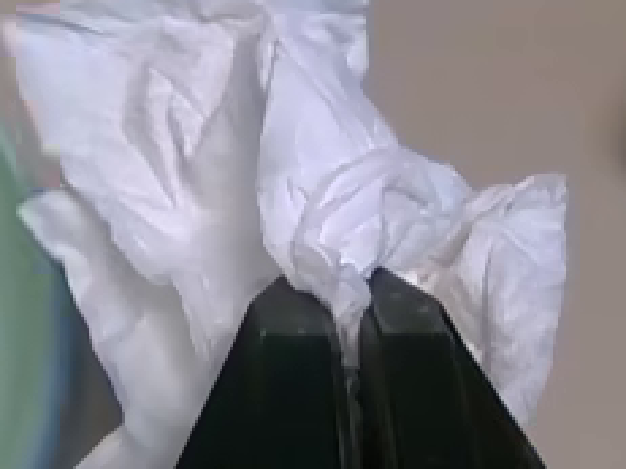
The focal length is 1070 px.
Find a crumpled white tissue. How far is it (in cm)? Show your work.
Location: (261, 174)
Edges: (63, 266), (564, 260)
Size in the image = √((564 − 63)² + (266 − 260)²) = 501 px
Actual size ≈ 6.2 cm
Distance from the camera = focal length × actual size ÷ size in the image = 1070 × 6.2 ÷ 501 = 13.2 cm
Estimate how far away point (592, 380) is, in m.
0.221
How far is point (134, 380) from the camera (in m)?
0.126
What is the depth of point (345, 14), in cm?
15.4
